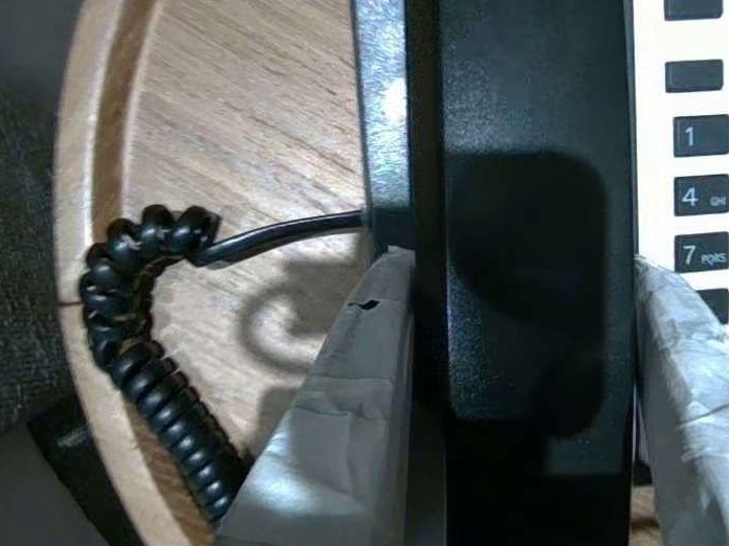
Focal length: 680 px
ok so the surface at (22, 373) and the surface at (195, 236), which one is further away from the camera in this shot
the surface at (22, 373)
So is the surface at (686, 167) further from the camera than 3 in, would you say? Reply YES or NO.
YES
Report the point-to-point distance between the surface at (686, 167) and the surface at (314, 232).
4.5 in
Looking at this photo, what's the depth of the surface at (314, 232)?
8.9 in
